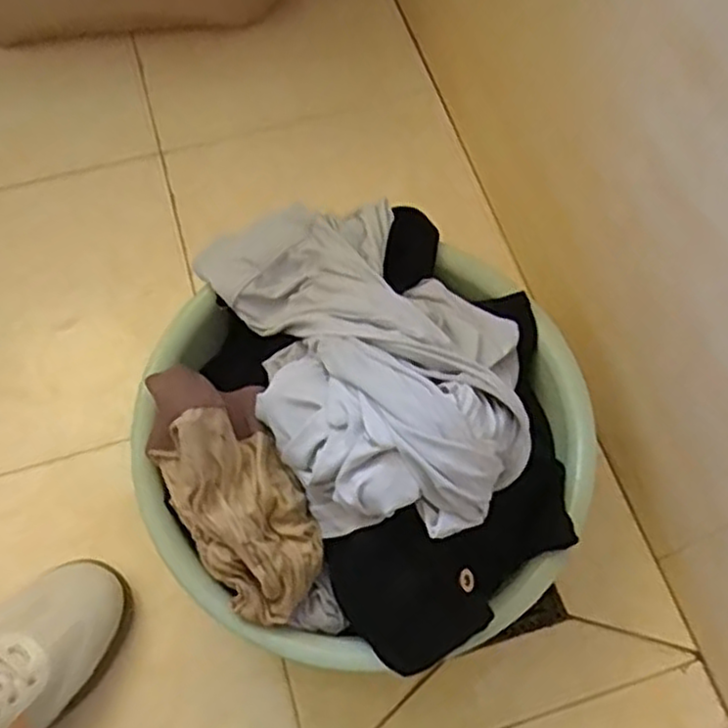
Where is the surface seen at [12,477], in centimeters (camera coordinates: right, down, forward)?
(-29.4, 9.4, 60.6)

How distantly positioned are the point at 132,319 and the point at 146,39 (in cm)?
35.4

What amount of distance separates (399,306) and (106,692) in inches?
14.07

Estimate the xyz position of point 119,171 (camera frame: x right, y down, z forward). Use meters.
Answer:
(-0.249, -0.196, 0.741)

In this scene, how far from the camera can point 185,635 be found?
0.55 metres

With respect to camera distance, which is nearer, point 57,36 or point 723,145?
point 723,145

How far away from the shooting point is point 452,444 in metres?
0.38

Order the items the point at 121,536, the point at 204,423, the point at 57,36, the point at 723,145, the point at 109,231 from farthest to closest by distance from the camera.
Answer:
the point at 57,36 > the point at 109,231 > the point at 121,536 > the point at 204,423 > the point at 723,145

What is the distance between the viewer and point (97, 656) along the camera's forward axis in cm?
51.6

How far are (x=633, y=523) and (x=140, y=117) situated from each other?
0.63 m

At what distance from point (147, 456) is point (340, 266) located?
18.6 cm

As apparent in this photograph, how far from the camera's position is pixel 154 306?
26.47 inches

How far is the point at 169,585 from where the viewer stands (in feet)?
1.89

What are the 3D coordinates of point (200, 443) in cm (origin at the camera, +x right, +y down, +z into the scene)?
(-9.6, 4.7, 42.7)

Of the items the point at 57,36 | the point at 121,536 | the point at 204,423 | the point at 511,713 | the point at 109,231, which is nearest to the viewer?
the point at 204,423

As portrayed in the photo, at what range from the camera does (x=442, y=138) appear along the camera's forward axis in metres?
0.76

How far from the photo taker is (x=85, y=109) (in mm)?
776

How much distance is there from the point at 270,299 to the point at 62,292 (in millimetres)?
264

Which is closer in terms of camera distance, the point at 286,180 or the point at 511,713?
the point at 511,713

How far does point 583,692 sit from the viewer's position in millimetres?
535

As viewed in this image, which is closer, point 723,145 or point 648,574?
point 723,145

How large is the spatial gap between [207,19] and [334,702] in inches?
27.66

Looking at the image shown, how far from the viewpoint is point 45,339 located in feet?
2.17
